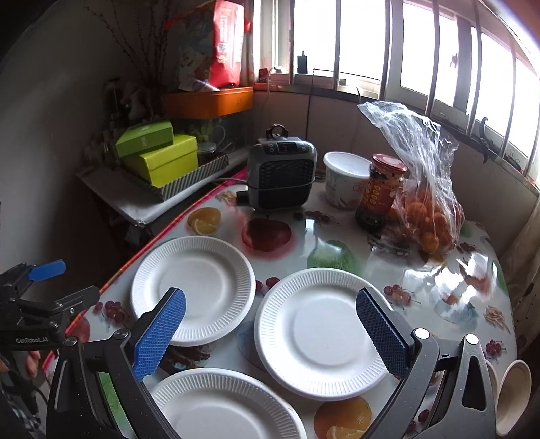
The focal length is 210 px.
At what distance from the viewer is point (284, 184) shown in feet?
1.13

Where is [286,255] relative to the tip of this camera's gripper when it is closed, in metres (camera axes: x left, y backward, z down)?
(-0.025, -0.184, 0.004)

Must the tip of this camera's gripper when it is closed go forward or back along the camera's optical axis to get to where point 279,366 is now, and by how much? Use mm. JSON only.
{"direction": "forward", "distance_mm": 48}

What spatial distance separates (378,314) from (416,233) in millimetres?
324

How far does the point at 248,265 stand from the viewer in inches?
11.17

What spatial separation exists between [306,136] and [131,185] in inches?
21.69

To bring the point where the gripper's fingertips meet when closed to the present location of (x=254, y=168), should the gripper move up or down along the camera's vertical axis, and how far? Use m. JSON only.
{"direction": "up", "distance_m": 0.132}

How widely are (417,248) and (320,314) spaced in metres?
0.24

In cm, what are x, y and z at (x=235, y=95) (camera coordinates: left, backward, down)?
(9.6, -49.9, -38.0)

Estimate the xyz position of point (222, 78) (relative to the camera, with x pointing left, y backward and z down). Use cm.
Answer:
(13.8, -47.9, -43.9)

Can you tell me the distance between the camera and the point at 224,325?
215 millimetres

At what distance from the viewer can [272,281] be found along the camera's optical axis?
0.28m

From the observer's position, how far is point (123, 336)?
0.06 meters

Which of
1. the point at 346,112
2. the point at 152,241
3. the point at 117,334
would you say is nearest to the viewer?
the point at 117,334

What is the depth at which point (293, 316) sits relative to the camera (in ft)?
0.77

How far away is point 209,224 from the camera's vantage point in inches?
14.32

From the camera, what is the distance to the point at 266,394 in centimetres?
15.4

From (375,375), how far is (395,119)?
1.365 ft

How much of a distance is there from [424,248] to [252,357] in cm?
34.3

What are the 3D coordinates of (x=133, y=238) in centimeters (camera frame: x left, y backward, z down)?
(51.8, -66.8, 3.7)

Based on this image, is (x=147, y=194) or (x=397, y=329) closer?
(x=397, y=329)

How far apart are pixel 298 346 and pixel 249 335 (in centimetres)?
5.8

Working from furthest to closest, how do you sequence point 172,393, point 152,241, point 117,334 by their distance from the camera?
1. point 152,241
2. point 172,393
3. point 117,334

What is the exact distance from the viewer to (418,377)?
0.04m

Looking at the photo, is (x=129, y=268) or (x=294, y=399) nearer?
(x=294, y=399)

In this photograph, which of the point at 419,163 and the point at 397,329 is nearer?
the point at 397,329

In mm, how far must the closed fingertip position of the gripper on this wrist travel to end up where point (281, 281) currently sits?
135
